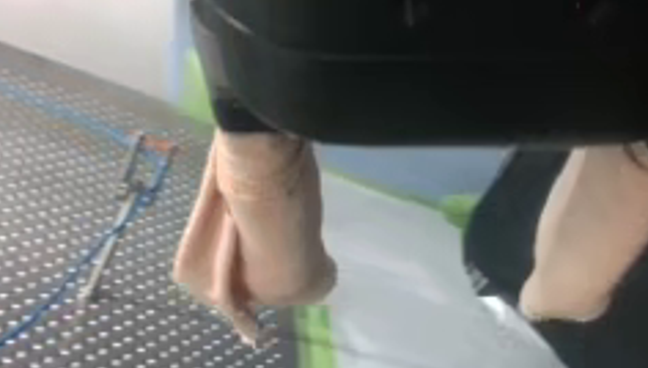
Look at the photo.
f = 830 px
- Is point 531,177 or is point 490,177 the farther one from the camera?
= point 490,177
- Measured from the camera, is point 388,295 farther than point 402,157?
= No.
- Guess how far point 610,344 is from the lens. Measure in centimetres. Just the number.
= 93.3
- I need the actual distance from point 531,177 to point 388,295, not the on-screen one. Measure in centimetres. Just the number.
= 27.8
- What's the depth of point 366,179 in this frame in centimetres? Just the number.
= 118.1
